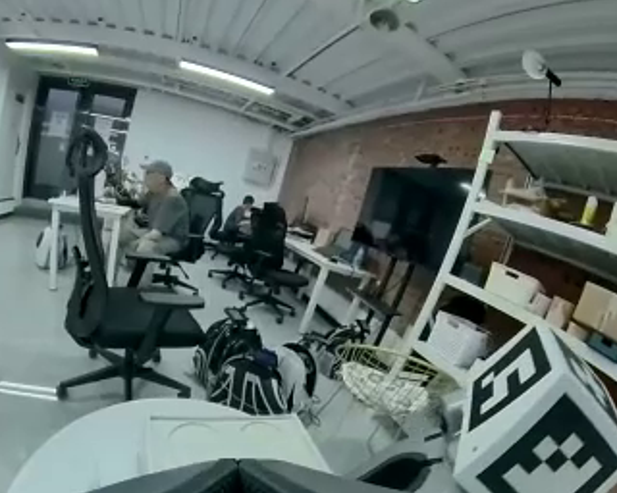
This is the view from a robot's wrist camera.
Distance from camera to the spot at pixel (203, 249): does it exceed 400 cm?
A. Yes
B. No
B
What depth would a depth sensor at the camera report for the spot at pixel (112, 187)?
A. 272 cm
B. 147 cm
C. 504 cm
A
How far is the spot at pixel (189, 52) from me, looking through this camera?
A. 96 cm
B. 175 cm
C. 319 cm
C
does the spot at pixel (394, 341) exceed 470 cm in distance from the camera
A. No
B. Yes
A
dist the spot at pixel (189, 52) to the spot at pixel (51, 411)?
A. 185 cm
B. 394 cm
B
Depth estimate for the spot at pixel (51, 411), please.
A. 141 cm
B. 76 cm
B
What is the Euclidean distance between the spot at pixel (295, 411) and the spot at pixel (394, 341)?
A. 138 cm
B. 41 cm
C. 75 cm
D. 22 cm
A
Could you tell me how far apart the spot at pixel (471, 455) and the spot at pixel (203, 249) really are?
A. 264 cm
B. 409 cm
A
